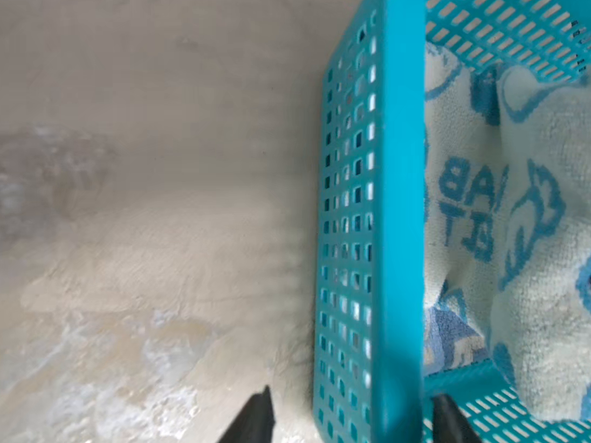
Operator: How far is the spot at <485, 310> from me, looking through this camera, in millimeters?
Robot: Roughly 158 mm.
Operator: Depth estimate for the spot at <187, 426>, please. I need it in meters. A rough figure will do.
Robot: That's 0.17 m.
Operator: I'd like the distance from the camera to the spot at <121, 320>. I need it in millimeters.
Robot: I'd say 161 mm.
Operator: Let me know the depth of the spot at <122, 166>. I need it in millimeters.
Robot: Close to 163 mm.
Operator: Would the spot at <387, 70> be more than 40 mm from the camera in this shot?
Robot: yes
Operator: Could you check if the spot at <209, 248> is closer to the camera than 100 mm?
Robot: no
